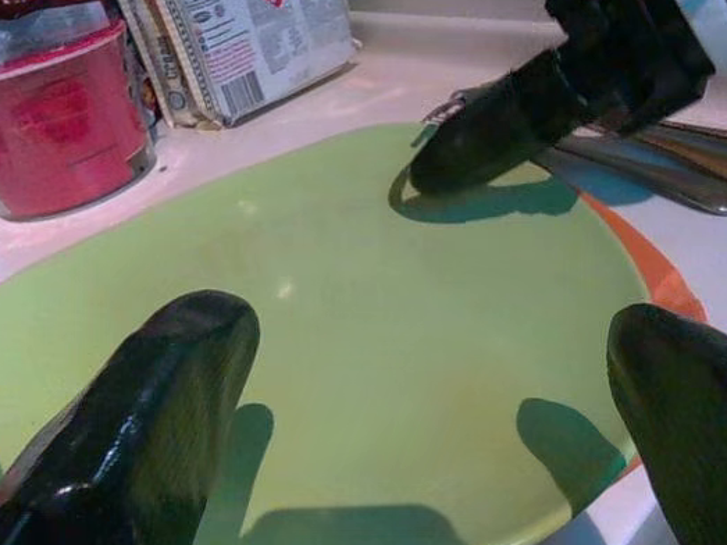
Question: Looking at this photo, is the spot at (291, 255) farther from the camera than the spot at (252, 455)?
Answer: yes

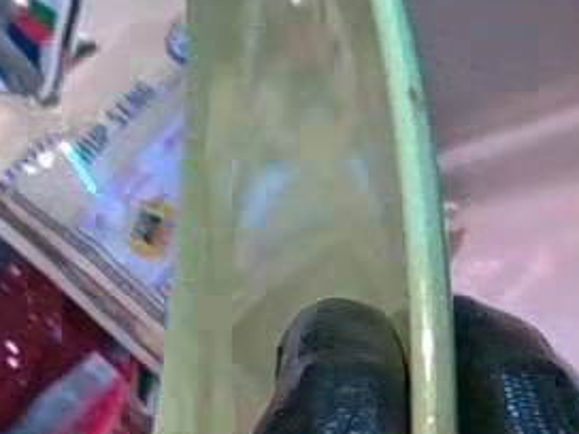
Question: Looking at this photo, is the spot at (307, 239) farther from the camera than the spot at (494, 390)?
Answer: yes

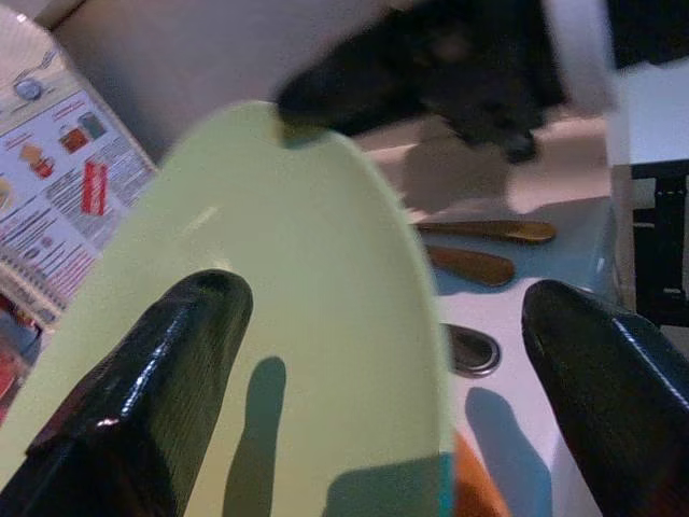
Question: Looking at this photo, is the spot at (190, 221) farther from the camera than the spot at (68, 302)?
Answer: no

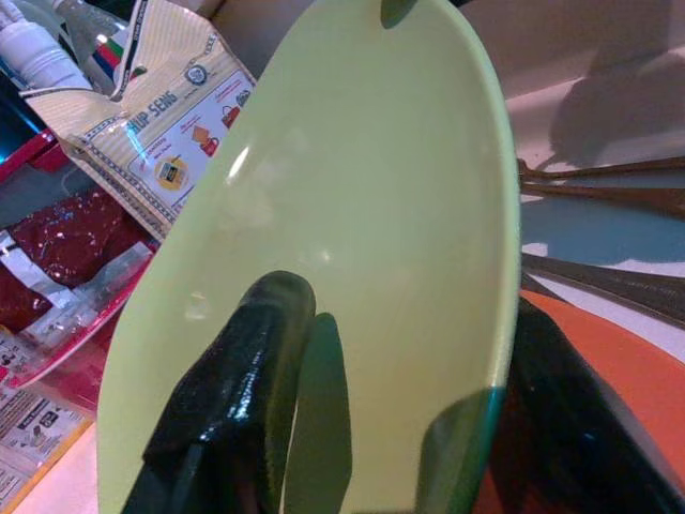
Question: Looking at this photo, is the spot at (549, 208) farther from the camera than the spot at (36, 422)?
Answer: no

